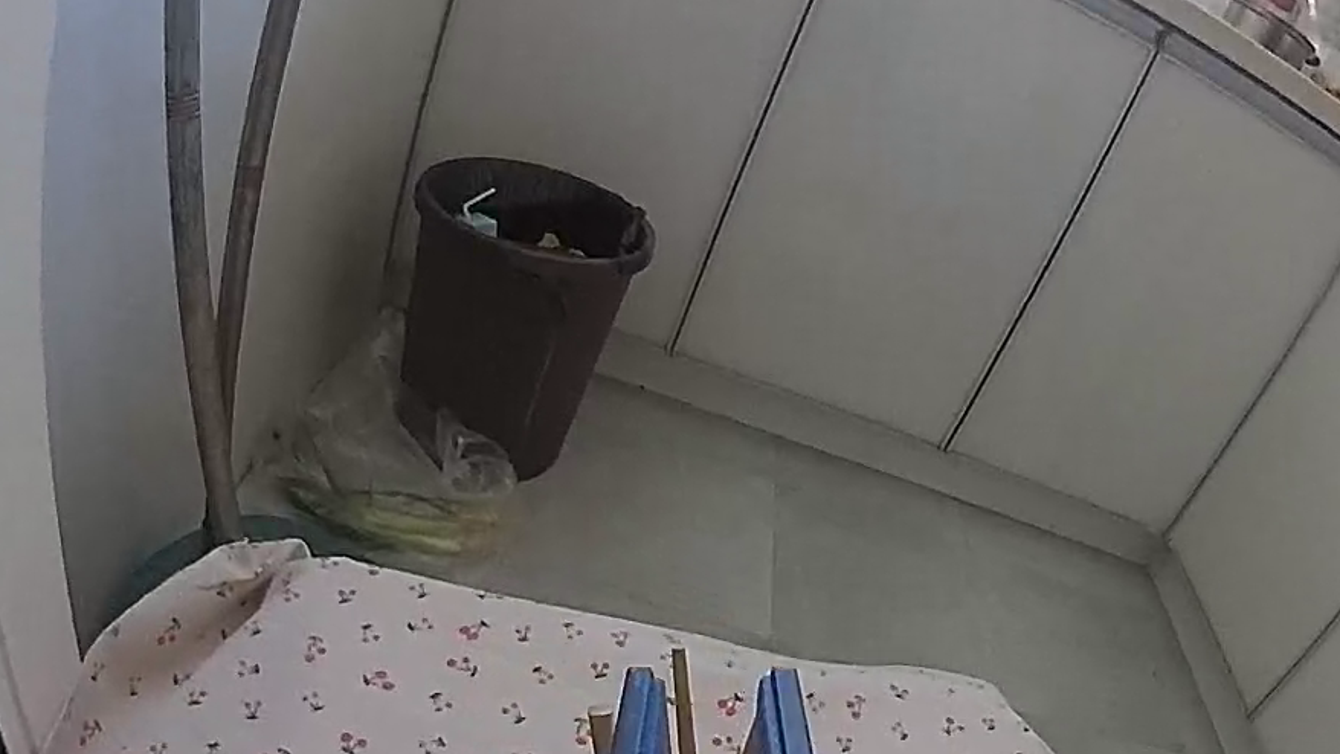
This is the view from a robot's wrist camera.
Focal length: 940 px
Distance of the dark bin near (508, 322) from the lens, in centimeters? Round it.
91
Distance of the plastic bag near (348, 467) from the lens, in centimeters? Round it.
92
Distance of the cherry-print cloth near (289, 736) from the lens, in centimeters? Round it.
42
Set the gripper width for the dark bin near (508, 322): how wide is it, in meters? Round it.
0.22
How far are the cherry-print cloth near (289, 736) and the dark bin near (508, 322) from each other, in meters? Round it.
0.56
